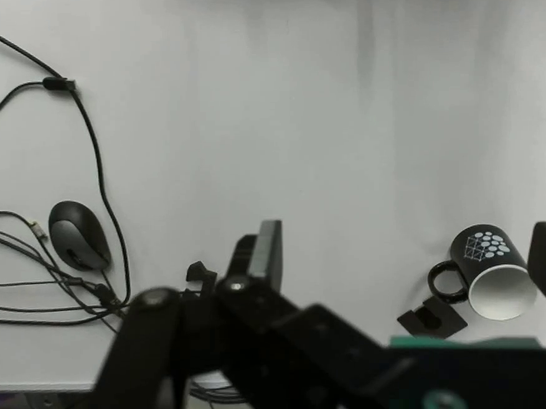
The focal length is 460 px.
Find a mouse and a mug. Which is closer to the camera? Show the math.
Mouse: pixel (77, 235), depth: about 64.2 cm
Mug: pixel (489, 265), depth: about 56.0 cm
Comparison: 56.0 < 64.2
Closer: mug
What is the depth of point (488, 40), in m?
0.541
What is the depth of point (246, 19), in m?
0.548
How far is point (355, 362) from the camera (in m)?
0.085
